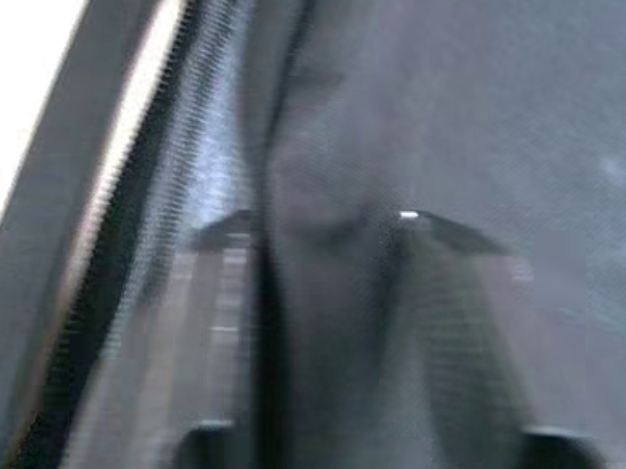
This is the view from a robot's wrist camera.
Distance of the surface at (213, 28) from the lens? Report lengths in inches. Leave out the unit.
=> 3.9
Can you see whether the surface at (575, 53) or the surface at (146, 368) is farther from the camera?
=> surface at (575, 53)
depth of the surface at (415, 33)
Report lengths in inches. Leave out the unit.
=> 4.4
By what amount is the surface at (450, 190) deeper than the surface at (441, 431)? Report lengths in inches. Leave out the unit.
=> 1.4
If you stretched a string from the surface at (575, 53) straight to the surface at (146, 368), how long would it be? Report lengths in inches. Leave out the unit.
=> 4.6
what is distance of the surface at (146, 112) to the camera
Report lengths in inches. Leave out the unit.
=> 3.7
